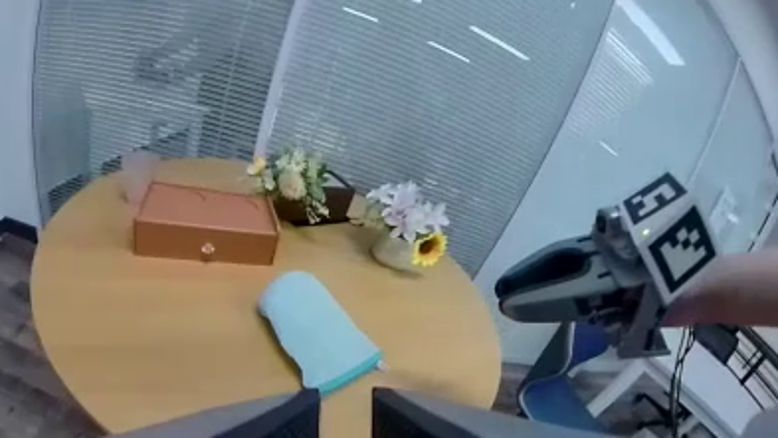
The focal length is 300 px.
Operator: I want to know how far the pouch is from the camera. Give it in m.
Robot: From the lens, the pouch is about 0.428 meters away.
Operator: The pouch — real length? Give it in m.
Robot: In real life, the pouch is about 0.189 meters long.
